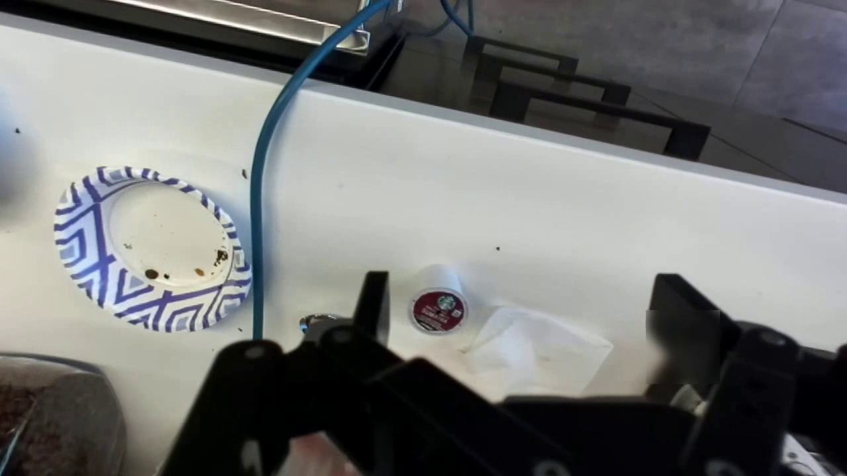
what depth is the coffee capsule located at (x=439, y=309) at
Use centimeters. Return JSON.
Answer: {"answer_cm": 38.6}
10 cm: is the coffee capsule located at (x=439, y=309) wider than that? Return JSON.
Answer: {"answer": false}
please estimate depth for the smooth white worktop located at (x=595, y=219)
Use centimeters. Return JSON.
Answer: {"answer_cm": 39.5}
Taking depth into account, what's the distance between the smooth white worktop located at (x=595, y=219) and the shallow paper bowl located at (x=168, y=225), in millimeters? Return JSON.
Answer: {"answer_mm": 355}
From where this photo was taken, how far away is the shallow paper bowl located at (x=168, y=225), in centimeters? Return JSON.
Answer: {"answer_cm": 40.9}
